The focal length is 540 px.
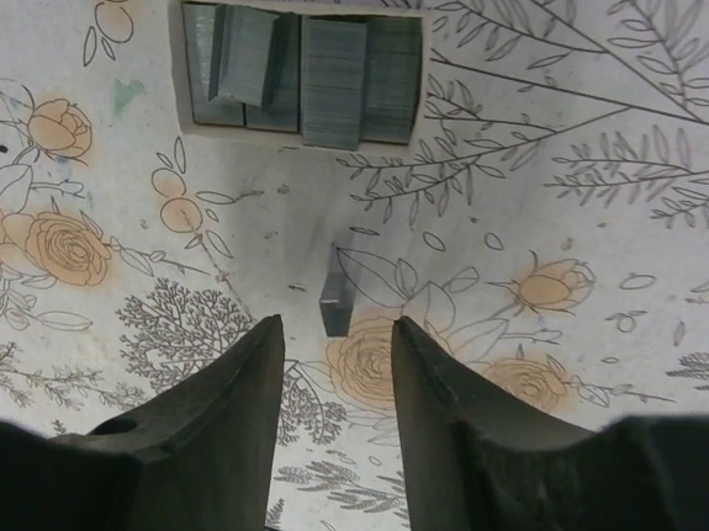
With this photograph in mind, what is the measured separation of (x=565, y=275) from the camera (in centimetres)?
14.5

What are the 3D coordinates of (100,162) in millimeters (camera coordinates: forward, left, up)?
(145, 70, 29)

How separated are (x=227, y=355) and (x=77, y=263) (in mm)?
83

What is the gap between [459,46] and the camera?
0.12 m

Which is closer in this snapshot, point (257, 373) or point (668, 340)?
point (257, 373)

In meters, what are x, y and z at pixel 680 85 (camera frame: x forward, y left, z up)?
(0.117, -0.071, 0.039)

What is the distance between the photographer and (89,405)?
7.92 inches

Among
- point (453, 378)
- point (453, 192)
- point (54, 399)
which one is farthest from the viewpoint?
point (54, 399)

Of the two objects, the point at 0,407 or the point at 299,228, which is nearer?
the point at 299,228

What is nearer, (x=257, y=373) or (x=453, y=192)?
(x=257, y=373)

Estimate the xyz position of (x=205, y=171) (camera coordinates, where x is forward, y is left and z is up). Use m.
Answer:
(0.142, 0.040, 0.025)

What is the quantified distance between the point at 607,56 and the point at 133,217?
0.13m

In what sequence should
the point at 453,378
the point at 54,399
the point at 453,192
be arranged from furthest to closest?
the point at 54,399, the point at 453,192, the point at 453,378

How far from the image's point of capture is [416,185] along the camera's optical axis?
0.14 m

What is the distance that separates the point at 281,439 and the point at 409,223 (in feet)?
0.33

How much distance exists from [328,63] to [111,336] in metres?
0.12

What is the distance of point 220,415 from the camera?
0.261ft

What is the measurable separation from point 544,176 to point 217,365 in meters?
0.09

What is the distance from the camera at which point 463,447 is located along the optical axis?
64 mm

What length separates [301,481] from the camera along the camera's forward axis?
8.18 inches

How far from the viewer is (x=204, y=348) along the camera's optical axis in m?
0.18

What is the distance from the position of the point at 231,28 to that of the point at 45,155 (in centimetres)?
7.1

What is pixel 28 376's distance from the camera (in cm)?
19.7
